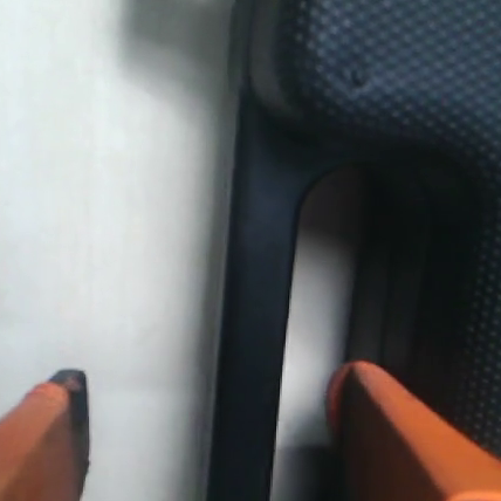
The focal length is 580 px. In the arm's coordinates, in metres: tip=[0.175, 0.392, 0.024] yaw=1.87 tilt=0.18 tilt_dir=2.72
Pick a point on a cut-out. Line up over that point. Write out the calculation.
Cut-out: at (320, 292)
Going straight down, the gripper lands at: (221, 410)
Error right in the picture ≈ 0.030 m
Error up in the picture ≈ 0.016 m
Picture right, in the arm's axes = (cos(yaw), sin(yaw)) = (cos(1.87), sin(1.87)) = (-0.295, 0.956)
Picture up, in the arm's axes = (-sin(yaw), cos(yaw)) = (-0.956, -0.295)
Move = error right · picture right + error up · picture up = 0.030 · (-0.295, 0.956) + 0.016 · (-0.956, -0.295) = (-0.024, 0.024) m
New position = tip + move = (0.175, 0.392) + (-0.024, 0.024) = (0.151, 0.416) m
Length of the move = √((-0.024)² + 0.024²) = 0.034 m
Lined up already (within 0.02 m)? 0.034 ≥ 0.02, so no
